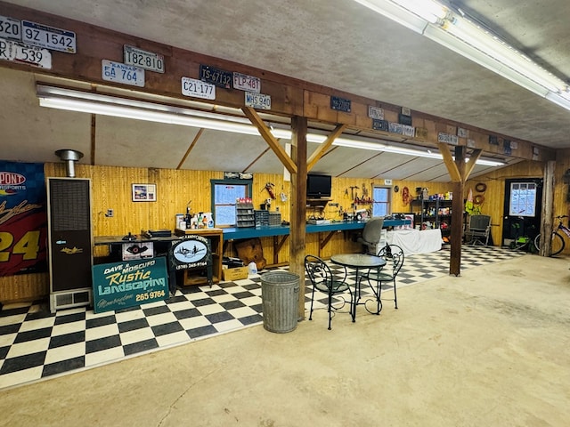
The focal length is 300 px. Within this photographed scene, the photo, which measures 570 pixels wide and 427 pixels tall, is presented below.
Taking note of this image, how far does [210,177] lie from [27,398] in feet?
13.2

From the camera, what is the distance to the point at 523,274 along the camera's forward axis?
5.99 meters

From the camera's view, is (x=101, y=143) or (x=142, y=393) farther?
(x=101, y=143)

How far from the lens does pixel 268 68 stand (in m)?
2.97

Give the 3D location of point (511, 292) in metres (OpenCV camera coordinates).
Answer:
(3.68, 1.28, 4.83)

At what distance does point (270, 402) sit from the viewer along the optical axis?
7.21ft

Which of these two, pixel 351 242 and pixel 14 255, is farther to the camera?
pixel 351 242

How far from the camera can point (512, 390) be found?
236 cm

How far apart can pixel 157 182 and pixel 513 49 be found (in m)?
4.95

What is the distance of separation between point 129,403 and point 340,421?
4.99 feet

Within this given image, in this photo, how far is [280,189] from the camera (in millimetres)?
6535

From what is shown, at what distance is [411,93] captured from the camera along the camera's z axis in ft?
12.1

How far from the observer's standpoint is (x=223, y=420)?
6.62 ft

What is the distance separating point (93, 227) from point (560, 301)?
7207 mm

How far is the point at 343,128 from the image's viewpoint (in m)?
3.73

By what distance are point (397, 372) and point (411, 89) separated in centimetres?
305

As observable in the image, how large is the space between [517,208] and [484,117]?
19.6 feet

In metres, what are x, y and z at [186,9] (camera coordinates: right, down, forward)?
(-0.67, -1.39, 2.03)

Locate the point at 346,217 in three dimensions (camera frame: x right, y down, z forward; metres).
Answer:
(1.55, 0.10, 7.43)

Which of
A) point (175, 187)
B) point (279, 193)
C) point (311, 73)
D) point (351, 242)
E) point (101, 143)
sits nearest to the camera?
point (311, 73)

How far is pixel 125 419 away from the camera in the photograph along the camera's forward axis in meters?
2.02

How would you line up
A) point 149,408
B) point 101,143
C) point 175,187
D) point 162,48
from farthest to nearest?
point 175,187
point 101,143
point 162,48
point 149,408

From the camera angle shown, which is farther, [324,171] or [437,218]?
[437,218]
